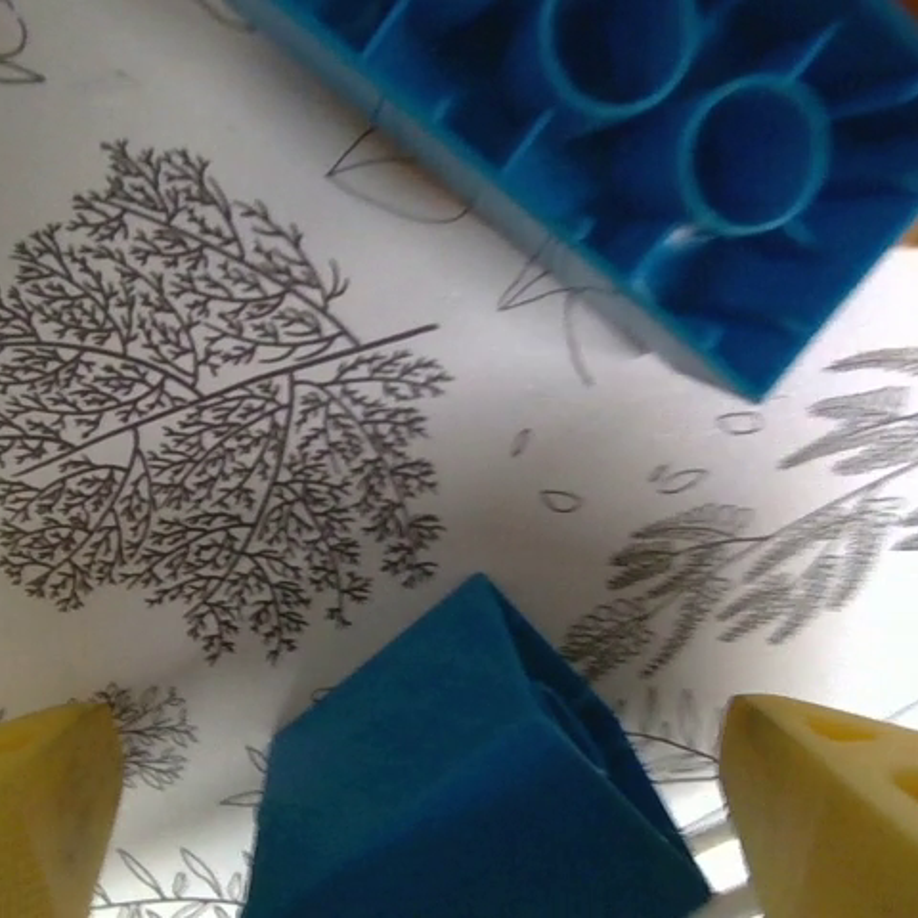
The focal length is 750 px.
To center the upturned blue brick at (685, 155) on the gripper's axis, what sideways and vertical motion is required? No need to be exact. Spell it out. Right by two centimetres / up by seven centimetres.
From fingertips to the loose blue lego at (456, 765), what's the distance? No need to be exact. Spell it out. Two centimetres.
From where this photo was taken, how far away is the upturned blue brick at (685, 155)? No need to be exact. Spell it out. Six centimetres.
